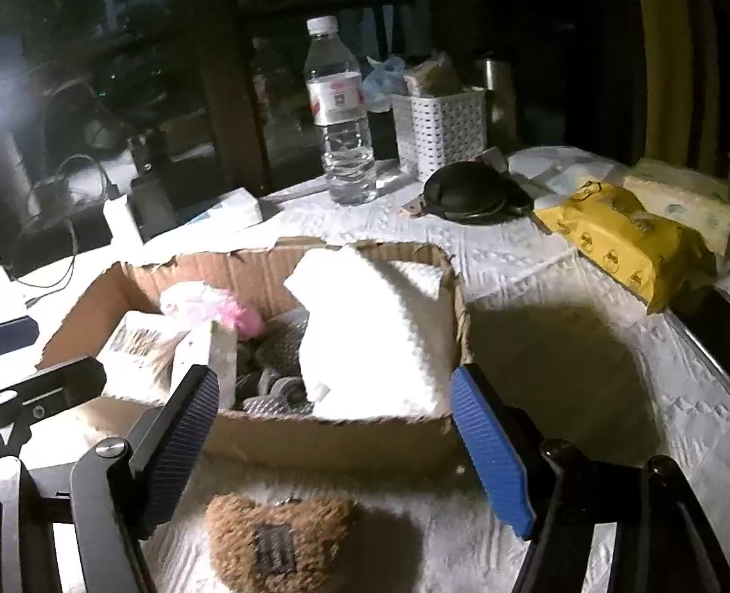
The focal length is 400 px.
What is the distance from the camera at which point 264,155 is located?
1.773ft

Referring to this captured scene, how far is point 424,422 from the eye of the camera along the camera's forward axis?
149 millimetres

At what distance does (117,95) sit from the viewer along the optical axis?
1.366ft

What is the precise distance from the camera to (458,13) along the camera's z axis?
53.5 centimetres

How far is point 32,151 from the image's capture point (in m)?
0.38

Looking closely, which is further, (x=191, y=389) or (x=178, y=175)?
(x=178, y=175)

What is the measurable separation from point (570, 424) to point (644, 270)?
0.14m

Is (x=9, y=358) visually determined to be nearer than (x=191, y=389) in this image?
No

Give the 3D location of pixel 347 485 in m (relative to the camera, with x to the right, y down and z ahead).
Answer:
(-0.008, 0.102, 0.195)

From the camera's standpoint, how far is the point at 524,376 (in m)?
0.24

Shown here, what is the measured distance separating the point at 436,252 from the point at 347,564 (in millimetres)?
183

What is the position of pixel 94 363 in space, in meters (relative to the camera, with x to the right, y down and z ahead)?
(-0.111, 0.031, 0.134)

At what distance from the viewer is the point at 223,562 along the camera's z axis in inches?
5.41

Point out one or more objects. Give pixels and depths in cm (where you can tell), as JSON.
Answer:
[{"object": "white cloth", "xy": [372, 344], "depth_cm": 19.8}, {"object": "water bottle", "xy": [343, 126]}, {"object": "white basket", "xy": [440, 126], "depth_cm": 43.4}, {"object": "black round case", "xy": [469, 193], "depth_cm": 37.5}, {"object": "cardboard box", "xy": [340, 437], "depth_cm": 16.2}]

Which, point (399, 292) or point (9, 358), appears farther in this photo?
point (9, 358)

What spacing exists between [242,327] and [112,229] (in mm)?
254

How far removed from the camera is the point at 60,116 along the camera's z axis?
1.266 ft

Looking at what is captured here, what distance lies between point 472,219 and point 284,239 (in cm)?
22.3
